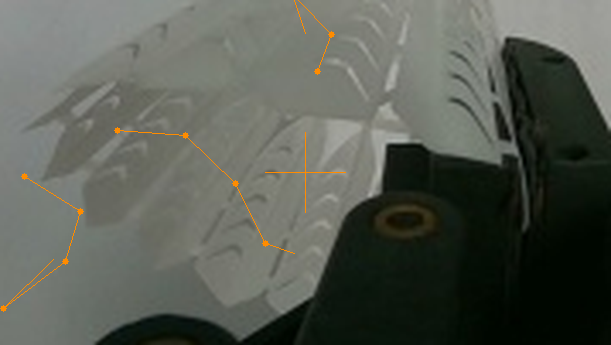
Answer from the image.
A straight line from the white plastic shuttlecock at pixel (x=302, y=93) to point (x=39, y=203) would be 12 cm long.
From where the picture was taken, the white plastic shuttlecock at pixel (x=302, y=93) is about 12 cm away.
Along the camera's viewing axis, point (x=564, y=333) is 8 cm out.
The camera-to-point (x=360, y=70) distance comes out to 12 cm.
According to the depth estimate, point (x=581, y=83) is 10 cm from the camera.
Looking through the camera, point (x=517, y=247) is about 8 cm away.
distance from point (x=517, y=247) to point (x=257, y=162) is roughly 7 cm
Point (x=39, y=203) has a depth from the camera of 22 cm.
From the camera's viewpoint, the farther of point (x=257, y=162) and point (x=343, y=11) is point (x=257, y=162).
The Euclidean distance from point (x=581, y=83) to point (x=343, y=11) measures 4 cm.
